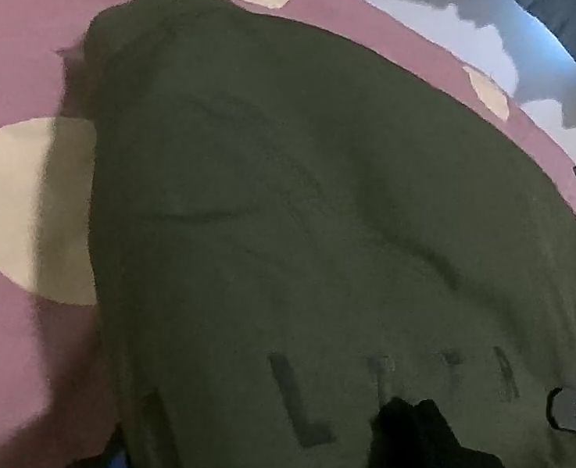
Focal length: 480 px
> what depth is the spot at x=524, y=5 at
It's 0.659 m away.
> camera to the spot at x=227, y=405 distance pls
Roughly 0.089 m.
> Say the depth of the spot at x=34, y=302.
About 0.134 m from the camera.
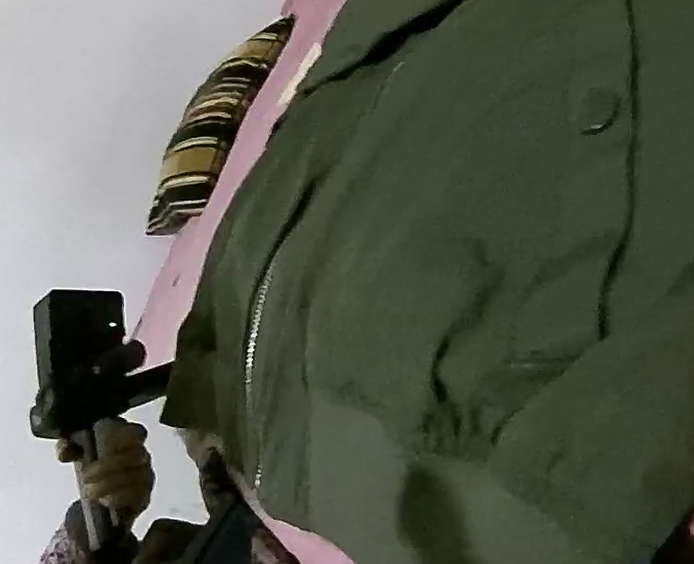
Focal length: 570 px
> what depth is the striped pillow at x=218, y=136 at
It's 0.951 m away.
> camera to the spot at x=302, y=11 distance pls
Roughly 0.948 m.
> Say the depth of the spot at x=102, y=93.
About 1.239 m from the camera.
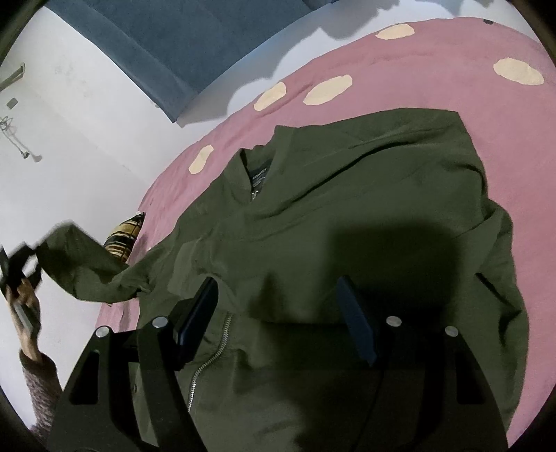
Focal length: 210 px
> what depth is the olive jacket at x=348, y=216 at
It's 0.176 m away.
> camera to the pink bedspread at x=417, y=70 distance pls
Roughly 0.215 m.
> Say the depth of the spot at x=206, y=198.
About 0.385 m from the camera.
